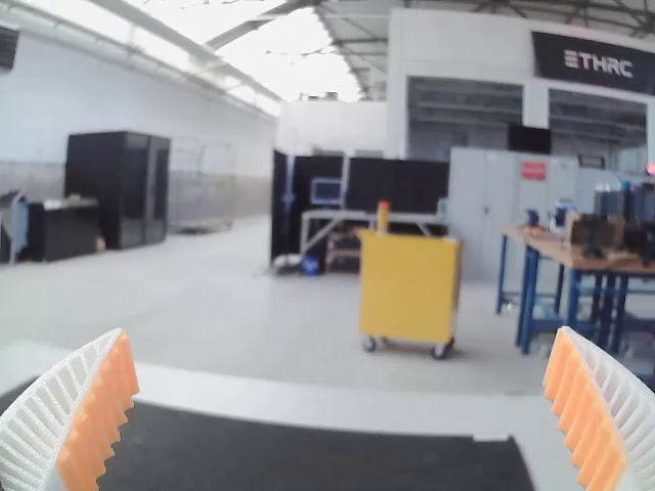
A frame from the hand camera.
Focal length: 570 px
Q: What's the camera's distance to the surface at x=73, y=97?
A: 5.35 meters
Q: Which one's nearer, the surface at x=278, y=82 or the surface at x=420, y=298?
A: the surface at x=420, y=298
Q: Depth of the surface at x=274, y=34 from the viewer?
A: 7.61 meters
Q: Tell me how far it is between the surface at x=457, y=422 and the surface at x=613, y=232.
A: 2.09 meters
